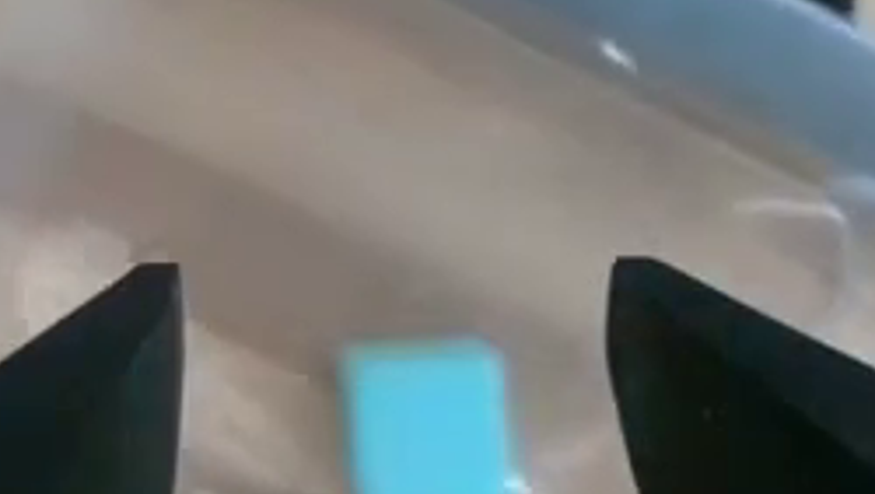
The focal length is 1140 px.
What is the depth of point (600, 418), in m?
0.26
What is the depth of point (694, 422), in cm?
8.6
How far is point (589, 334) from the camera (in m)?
0.26
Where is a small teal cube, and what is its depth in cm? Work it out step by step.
Position in the image: (425, 387)
Endpoints: (352, 443), (508, 421)
Size in the image = √((508 − 352)² + (443 − 421)²) = 158 px
Actual size ≈ 3.0 cm
Depth = focal length × actual size ÷ size in the image = 1140 × 3.0 ÷ 158 = 21.6 cm
